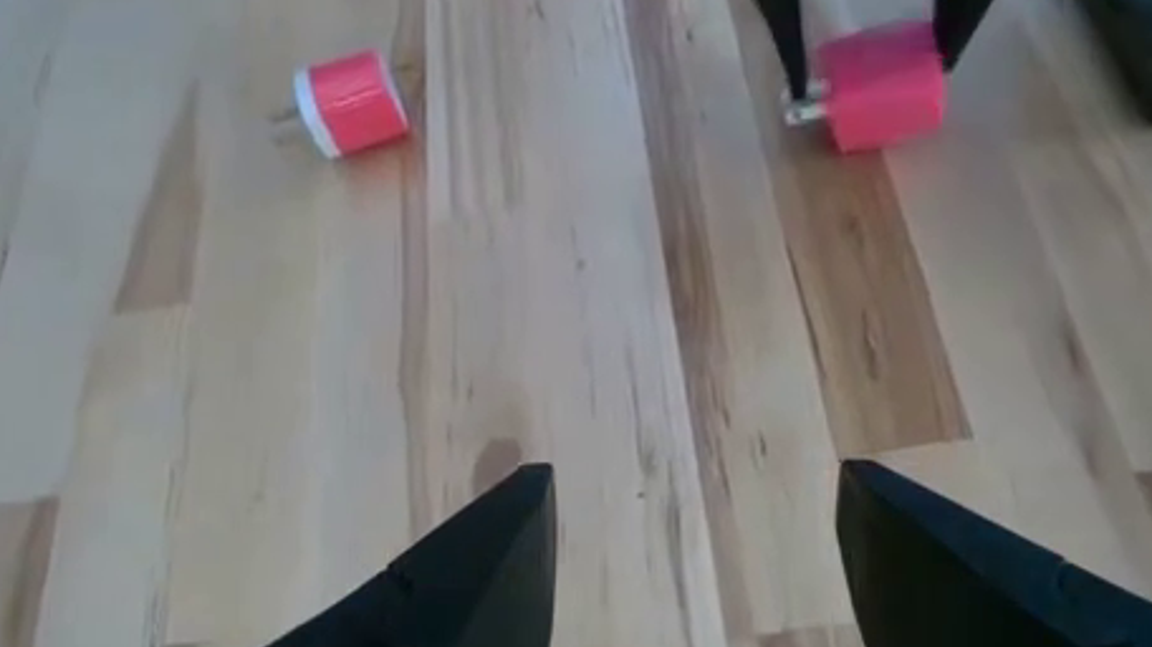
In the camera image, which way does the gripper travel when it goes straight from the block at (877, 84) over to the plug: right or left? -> left
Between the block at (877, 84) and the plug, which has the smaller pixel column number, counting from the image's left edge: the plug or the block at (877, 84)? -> the plug
